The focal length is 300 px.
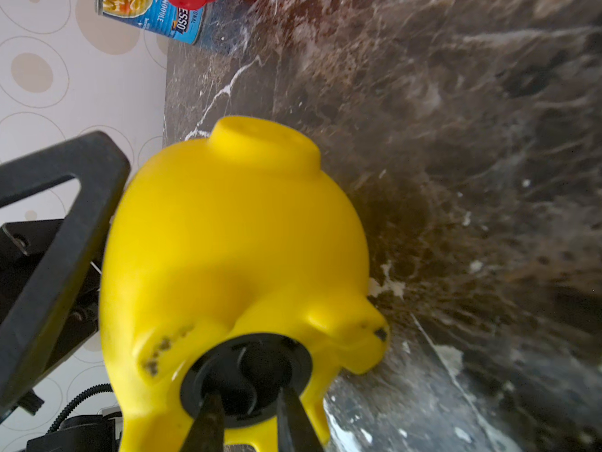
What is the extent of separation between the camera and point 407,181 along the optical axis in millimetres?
123

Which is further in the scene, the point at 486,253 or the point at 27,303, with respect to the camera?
the point at 486,253

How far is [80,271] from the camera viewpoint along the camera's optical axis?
0.084m

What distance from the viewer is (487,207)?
10.1 cm

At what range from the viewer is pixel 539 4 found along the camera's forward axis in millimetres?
94

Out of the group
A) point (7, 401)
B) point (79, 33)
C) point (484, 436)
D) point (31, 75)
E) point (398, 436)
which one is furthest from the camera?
point (79, 33)

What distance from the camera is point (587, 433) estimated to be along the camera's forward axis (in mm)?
82

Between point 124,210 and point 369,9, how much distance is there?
5.18 inches

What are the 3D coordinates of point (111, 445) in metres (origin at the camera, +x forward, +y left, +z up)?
(0.300, 0.211, -0.228)

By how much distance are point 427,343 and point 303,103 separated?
0.423 feet

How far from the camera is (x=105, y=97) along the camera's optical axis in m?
0.506

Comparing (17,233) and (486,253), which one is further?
(17,233)

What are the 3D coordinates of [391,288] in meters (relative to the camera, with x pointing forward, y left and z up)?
(0.126, -0.034, -0.023)

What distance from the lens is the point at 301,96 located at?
179 mm

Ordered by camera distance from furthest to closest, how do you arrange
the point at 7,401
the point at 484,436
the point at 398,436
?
the point at 398,436 → the point at 484,436 → the point at 7,401

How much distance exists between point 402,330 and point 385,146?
68 mm

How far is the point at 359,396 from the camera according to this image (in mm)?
136

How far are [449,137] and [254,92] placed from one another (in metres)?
0.159

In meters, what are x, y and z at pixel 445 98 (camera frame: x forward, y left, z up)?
(0.113, -0.047, 0.040)

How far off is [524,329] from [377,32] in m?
0.115

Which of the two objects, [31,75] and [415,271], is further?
[31,75]

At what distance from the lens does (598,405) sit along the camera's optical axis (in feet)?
0.266

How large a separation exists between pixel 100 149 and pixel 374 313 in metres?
0.093
